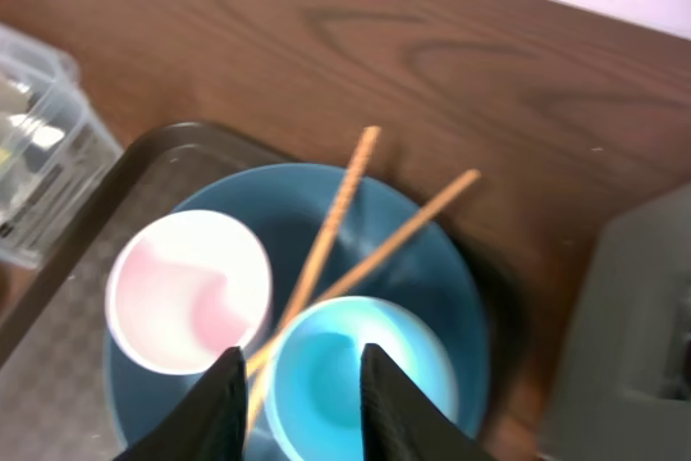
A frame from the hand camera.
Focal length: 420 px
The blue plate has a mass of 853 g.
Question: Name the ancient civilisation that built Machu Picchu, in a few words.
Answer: The Inca

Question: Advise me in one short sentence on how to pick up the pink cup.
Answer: Grip it gently by the rim or sides and lift it straight up, clear of the sticks beside it.

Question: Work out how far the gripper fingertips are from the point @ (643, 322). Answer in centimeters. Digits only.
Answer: 20.1

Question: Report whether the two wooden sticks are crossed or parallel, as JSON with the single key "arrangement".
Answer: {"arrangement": "crossed"}

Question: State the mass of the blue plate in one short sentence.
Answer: The blue plate has a mass of 853 g.

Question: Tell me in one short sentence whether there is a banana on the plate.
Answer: No, there is no banana on the plate.

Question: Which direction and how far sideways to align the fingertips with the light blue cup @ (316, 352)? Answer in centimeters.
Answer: right: 1.3

